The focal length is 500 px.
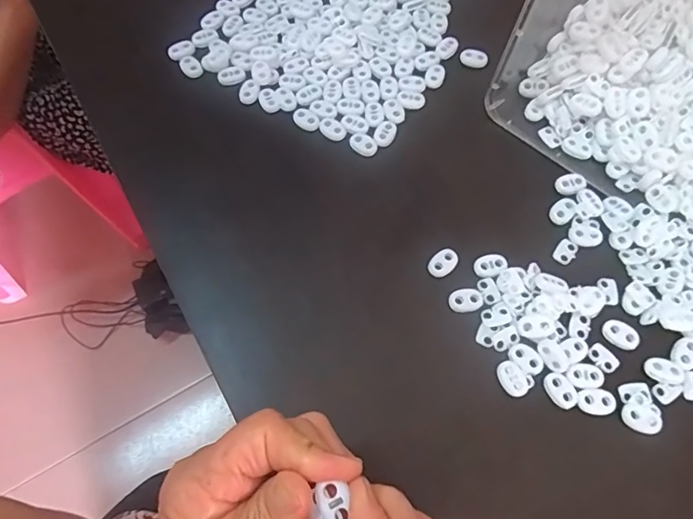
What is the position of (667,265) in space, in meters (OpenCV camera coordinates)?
(0.219, 0.004, 0.340)

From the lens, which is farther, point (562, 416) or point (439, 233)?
point (439, 233)

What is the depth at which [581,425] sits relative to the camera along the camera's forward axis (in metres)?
0.302

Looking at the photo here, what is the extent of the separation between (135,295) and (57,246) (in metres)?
0.186

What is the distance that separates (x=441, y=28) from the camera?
433 mm

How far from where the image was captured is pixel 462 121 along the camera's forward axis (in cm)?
39.4

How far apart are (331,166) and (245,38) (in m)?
0.146

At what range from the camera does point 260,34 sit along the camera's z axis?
0.428m

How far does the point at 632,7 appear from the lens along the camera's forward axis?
364mm

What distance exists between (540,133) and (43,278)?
3.653 ft

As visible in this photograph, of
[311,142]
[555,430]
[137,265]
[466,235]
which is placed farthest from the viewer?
[137,265]

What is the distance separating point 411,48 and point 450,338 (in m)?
0.245

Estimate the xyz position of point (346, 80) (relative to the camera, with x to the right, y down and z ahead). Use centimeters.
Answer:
(0.0, -14.6, 40.7)

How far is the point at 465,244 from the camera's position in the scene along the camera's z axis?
13.62 inches

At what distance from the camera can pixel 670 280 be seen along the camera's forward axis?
336 millimetres

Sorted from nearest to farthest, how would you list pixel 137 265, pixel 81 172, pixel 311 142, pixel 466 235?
1. pixel 466 235
2. pixel 311 142
3. pixel 81 172
4. pixel 137 265

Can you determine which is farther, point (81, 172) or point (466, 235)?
point (81, 172)

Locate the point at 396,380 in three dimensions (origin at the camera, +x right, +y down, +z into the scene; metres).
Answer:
(0.032, 0.077, 0.318)

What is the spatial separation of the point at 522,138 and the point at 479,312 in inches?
5.87

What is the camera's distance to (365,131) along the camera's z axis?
1.273 feet

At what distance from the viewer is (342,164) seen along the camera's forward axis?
382 millimetres

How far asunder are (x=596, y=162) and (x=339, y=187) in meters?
0.193

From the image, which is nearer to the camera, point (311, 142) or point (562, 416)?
point (562, 416)
